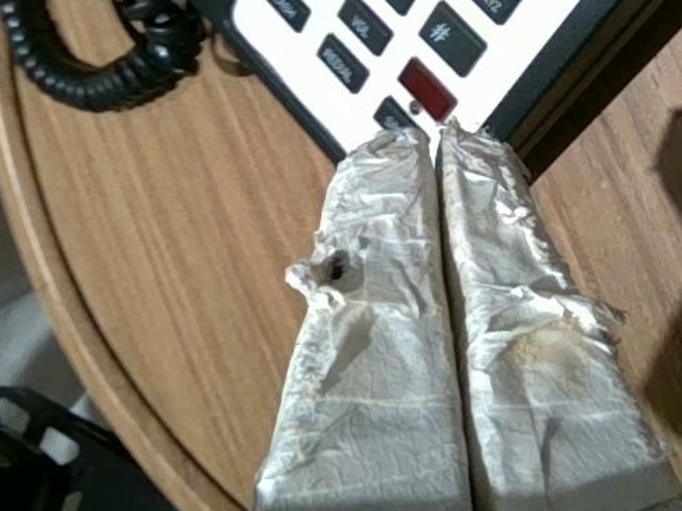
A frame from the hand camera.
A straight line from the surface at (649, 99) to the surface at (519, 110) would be 38 mm long.
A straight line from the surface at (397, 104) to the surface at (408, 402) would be 138 mm long.
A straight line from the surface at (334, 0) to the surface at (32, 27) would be 162 mm long.
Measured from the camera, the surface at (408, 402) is 82 mm away.
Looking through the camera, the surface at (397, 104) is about 211 mm away.
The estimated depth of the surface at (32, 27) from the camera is 328 mm.
